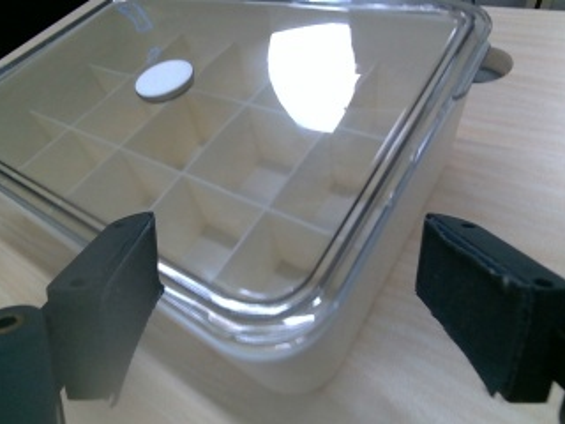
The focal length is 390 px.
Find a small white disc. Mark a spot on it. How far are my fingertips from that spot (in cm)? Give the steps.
Where the fingertips would meet: at (284, 234), depth ≈ 11.2 cm
Small white disc: at (165, 80), depth ≈ 21.6 cm
Forward = object depth − fingertip depth = 21.6 − 11.2 = 10.4 cm
Right of the fingertips ≈ -5.9 cm
Down from the fingertips ≈ -8.0 cm
Distance = √(forward² + right² + down²) = √(10.4² + (-5.9)² + (-8.0)²) = 14.4 cm
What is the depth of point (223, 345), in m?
0.118
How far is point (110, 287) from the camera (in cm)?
7.0
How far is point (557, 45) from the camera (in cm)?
28.2
